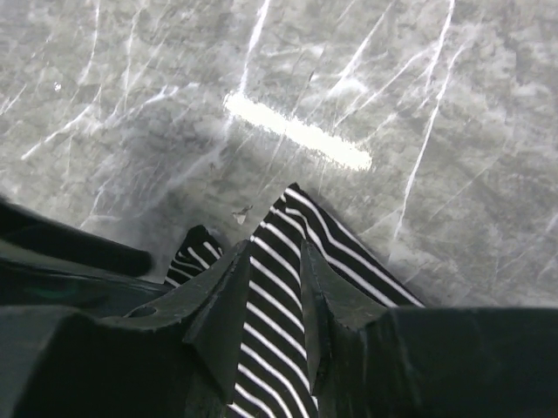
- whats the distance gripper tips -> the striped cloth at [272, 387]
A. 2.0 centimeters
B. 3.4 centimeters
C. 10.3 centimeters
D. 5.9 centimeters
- C
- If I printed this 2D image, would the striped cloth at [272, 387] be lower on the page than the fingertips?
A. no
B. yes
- B
